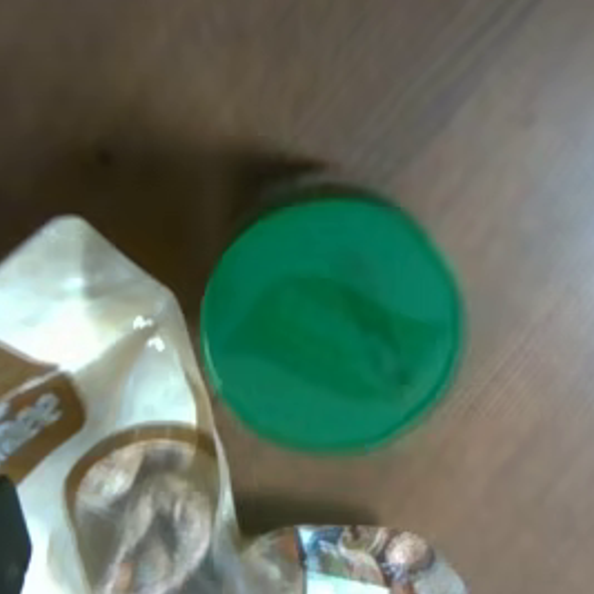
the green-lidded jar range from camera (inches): 7.0
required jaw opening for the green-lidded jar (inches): 2.6
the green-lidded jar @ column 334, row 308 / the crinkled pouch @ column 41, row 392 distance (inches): 4.4
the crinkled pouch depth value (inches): 8.9
